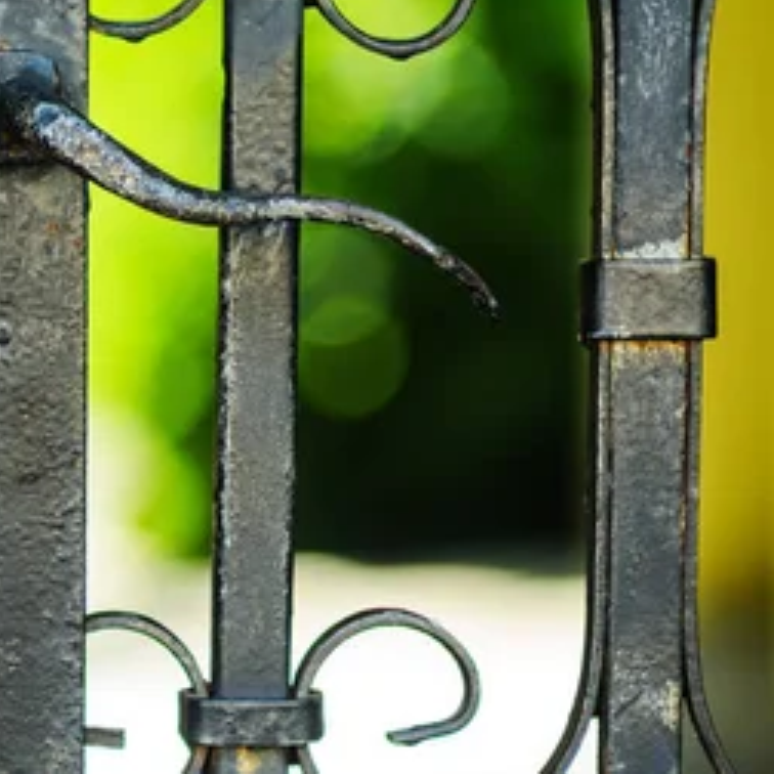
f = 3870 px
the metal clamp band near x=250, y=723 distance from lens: 4 feet.
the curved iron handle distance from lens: 4 feet.
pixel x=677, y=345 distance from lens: 4 feet.
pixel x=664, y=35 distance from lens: 4 feet.
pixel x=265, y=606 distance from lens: 4 feet.
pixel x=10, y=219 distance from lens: 4 feet.
